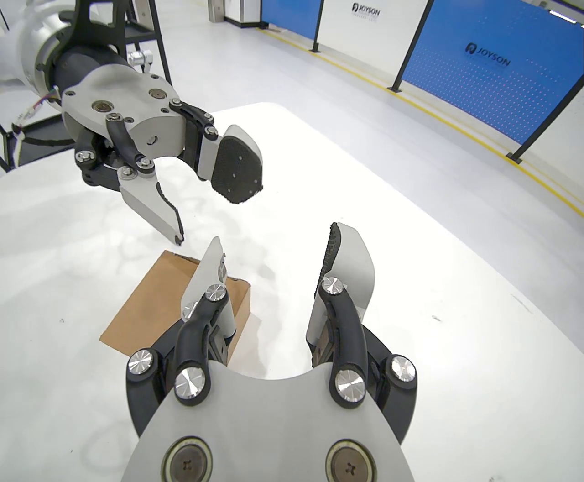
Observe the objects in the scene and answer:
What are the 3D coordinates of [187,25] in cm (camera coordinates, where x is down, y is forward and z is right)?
(-337.6, 321.2, -132.1)

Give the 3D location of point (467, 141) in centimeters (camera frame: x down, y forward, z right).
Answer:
(-92.1, 185.0, 182.4)

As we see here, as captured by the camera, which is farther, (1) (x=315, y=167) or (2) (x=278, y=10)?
(2) (x=278, y=10)

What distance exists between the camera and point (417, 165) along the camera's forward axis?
5.192 feet

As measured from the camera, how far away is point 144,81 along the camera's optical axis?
15.0cm

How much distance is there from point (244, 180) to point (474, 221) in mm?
1738

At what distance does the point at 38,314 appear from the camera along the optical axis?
9.11 inches

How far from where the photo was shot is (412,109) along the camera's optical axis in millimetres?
2122

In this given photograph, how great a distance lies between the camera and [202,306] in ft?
0.26

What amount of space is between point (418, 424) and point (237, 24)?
480.9 centimetres

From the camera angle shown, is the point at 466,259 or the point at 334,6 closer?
the point at 466,259

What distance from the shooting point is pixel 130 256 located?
10.94 inches

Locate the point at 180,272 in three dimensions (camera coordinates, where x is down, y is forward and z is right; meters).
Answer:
(0.021, 0.145, -0.061)

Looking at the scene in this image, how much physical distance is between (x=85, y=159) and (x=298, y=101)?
7.552ft

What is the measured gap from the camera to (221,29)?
3.24 m

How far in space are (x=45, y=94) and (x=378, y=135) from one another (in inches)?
82.25

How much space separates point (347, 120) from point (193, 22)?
3.48 m

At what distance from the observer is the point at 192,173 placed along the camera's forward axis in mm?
371

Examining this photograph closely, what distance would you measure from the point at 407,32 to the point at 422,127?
1062 millimetres

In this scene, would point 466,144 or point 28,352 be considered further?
point 466,144

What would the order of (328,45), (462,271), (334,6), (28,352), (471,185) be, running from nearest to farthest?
(28,352), (462,271), (471,185), (334,6), (328,45)

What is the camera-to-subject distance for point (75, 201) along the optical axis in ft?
1.06

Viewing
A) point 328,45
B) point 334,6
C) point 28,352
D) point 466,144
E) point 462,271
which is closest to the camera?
point 28,352
